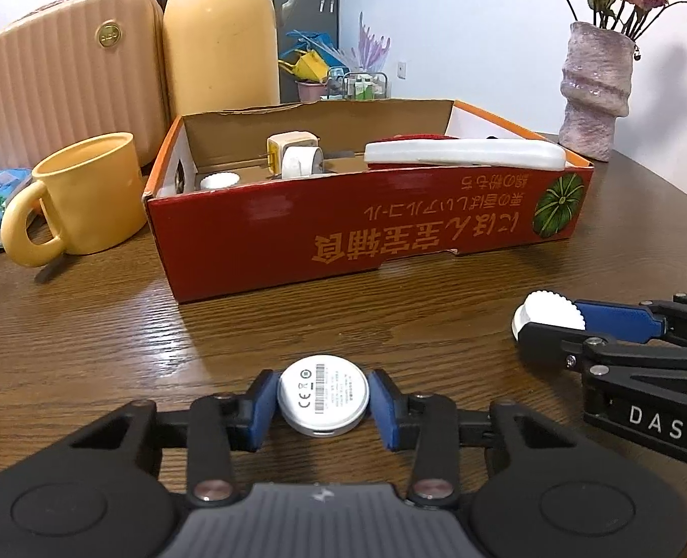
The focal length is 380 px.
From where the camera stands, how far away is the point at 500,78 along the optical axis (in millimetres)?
1021

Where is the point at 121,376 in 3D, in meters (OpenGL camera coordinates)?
(-0.114, -0.050, -0.166)

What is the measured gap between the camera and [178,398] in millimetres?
160

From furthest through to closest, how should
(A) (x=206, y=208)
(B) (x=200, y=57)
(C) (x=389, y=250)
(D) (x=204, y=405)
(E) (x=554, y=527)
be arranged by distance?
(B) (x=200, y=57) > (C) (x=389, y=250) > (A) (x=206, y=208) > (D) (x=204, y=405) > (E) (x=554, y=527)

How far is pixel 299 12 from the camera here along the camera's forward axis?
2.31 meters

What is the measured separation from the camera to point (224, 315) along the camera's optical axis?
20.7cm

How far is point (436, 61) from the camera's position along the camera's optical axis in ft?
4.43

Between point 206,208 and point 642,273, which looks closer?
point 206,208

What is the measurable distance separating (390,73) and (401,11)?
369mm

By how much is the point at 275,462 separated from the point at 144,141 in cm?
38.1

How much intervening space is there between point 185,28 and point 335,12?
8.894 feet

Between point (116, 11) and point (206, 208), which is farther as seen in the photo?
point (116, 11)

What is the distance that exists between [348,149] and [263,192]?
259 millimetres

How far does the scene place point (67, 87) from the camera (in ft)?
0.95

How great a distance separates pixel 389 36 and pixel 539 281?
194.9 cm

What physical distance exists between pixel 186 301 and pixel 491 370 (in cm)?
17.8

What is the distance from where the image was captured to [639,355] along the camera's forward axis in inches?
3.89

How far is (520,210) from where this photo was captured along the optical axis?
9.83 inches

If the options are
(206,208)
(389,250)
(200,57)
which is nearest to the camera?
(206,208)

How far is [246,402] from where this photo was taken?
0.358 ft

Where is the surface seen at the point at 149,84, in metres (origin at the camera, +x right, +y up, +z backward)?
(-0.209, 0.216, -0.335)

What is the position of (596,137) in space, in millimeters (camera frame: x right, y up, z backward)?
(441, 245, -511)

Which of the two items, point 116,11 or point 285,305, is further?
point 116,11
